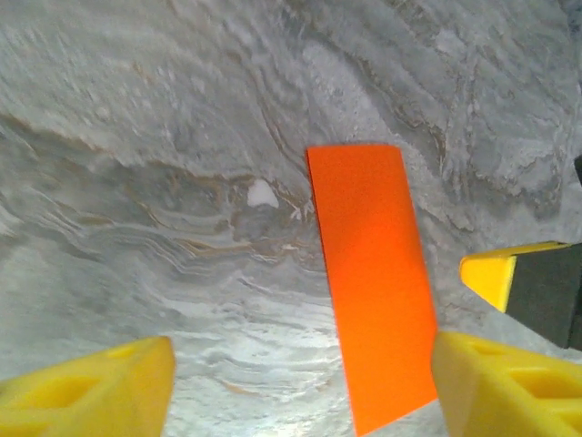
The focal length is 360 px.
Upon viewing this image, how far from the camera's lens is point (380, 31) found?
313 mm

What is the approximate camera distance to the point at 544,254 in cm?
20.5

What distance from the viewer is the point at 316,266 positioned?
0.782 ft

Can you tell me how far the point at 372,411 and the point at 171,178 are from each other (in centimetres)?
20.2

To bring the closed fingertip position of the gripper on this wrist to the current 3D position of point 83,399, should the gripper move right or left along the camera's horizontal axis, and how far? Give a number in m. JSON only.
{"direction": "left", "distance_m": 0.038}

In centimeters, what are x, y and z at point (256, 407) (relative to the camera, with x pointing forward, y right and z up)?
(20.1, -2.2, -10.7)

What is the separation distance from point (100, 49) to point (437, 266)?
0.29 metres

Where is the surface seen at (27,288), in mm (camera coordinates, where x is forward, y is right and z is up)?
(154, -117, -30)

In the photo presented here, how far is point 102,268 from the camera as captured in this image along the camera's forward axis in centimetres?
17.0

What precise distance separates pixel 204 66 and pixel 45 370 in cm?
19.0

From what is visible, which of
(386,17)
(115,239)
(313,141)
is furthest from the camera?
(386,17)

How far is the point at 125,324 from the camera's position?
172 millimetres

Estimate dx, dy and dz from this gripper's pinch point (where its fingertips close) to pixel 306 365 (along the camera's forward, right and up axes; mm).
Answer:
(129, 5, -56)

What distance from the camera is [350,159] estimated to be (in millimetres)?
268

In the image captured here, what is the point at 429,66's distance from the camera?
0.35 m

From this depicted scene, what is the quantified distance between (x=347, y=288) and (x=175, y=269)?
0.12 metres

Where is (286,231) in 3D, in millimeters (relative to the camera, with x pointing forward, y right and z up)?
(229, -6, -8)

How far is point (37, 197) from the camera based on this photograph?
16.1cm

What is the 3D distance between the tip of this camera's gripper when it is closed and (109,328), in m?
0.12

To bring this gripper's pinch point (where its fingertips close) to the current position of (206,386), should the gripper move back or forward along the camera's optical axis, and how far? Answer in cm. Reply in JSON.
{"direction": "forward", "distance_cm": 9.5}

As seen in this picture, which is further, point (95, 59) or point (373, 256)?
point (373, 256)

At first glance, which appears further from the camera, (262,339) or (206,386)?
(262,339)

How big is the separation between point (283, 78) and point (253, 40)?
3.1 centimetres

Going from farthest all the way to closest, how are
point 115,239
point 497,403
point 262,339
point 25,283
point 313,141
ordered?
point 313,141 → point 262,339 → point 115,239 → point 25,283 → point 497,403

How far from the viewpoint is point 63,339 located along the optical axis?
0.16 m

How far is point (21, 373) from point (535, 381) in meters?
0.18

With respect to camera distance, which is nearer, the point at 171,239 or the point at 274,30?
the point at 171,239
